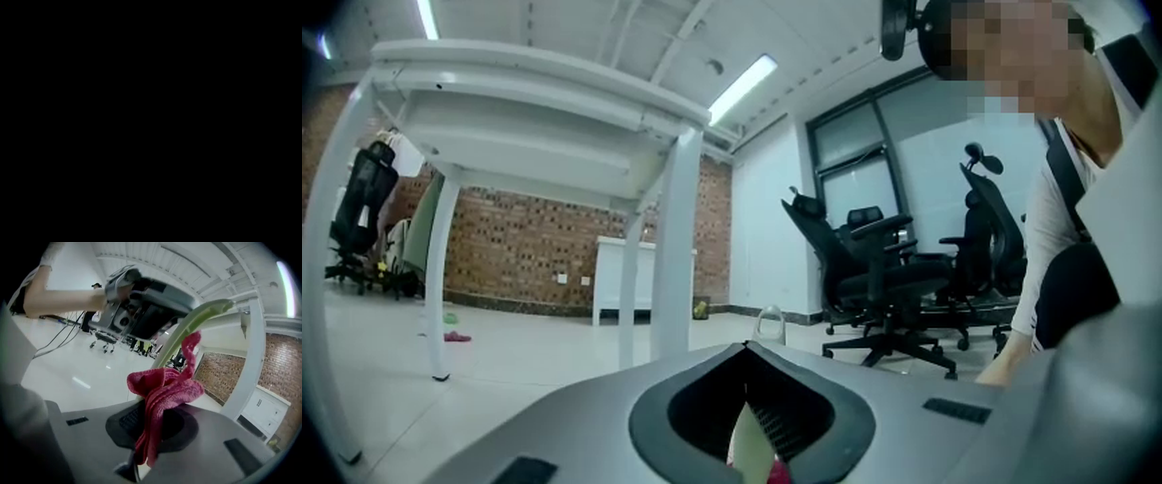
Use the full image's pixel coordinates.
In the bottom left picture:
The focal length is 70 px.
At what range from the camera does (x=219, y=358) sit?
1885 millimetres

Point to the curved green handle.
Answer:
(199, 320)

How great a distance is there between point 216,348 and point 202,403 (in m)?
0.80

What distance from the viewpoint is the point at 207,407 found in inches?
31.57

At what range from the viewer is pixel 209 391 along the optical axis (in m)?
1.78

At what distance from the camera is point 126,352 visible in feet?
5.71

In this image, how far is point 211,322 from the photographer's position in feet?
1.15

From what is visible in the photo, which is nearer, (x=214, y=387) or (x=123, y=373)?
(x=123, y=373)

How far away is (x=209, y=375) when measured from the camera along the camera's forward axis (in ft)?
6.56

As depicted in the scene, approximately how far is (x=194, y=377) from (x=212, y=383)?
2.384ft

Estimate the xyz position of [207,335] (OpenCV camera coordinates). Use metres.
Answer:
(0.443, -0.227, 0.484)

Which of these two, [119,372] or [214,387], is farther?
[214,387]

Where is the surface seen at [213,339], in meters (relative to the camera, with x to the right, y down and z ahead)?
(0.538, -0.212, 0.505)

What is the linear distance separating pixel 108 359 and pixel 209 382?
269.5 centimetres

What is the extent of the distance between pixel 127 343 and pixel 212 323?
494.2cm

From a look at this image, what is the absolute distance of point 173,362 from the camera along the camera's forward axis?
2710 mm

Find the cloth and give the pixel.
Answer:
[165, 389]

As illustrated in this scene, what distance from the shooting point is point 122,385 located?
1.599 ft
